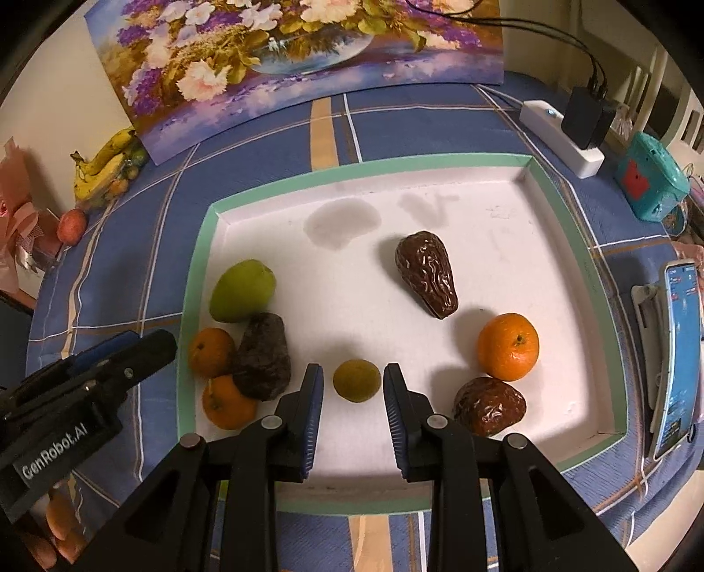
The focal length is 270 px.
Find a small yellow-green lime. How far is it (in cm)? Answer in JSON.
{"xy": [357, 378], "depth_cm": 14.2}
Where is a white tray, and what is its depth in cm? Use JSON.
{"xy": [517, 249], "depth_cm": 17.3}
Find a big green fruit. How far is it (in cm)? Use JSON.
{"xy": [243, 292], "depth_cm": 16.3}
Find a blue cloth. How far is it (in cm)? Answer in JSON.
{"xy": [123, 279], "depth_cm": 24.4}
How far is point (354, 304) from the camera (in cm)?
18.0
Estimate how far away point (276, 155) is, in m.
0.253
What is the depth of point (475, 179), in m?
0.198
